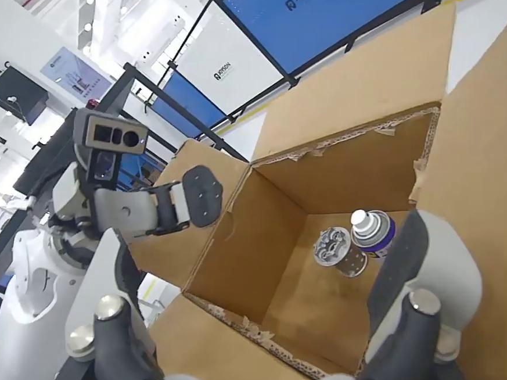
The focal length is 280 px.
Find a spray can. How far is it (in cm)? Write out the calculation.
Position in the image: (374, 229)
Endpoints: (362, 250), (379, 210)
Size in the image = √((379 - 362)² + (250 - 210)²) = 43 px
True size ≈ 4.4 cm
Distance from the camera = focal length · true size / size in the image = 280 · 4.4 / 43 = 28.7 cm
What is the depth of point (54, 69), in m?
3.072
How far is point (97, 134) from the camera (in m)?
0.275
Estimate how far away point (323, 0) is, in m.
2.233
